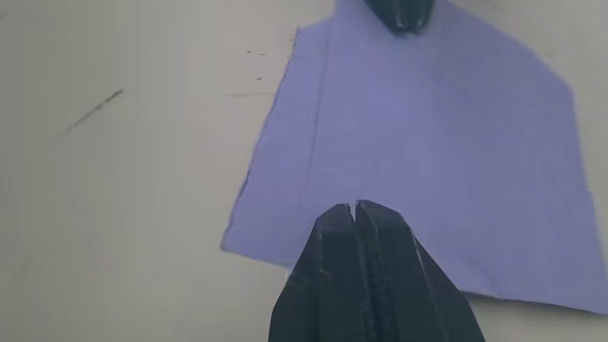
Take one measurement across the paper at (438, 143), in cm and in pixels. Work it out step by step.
True size ≈ 8.9 cm
Edges: (268, 117), (582, 165)
Apparent size = √((582 - 268)² + (165 - 117)²) = 318 px
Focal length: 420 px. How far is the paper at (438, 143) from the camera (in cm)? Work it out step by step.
Depth = focal length · true size / apparent size = 420 · 8.9 / 318 = 11.8 cm
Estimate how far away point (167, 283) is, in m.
0.093
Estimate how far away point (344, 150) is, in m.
0.110
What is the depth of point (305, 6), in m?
0.141
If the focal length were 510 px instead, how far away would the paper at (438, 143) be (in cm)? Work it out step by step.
Depth = focal length · true size / apparent size = 510 · 8.9 / 318 = 14.3 cm
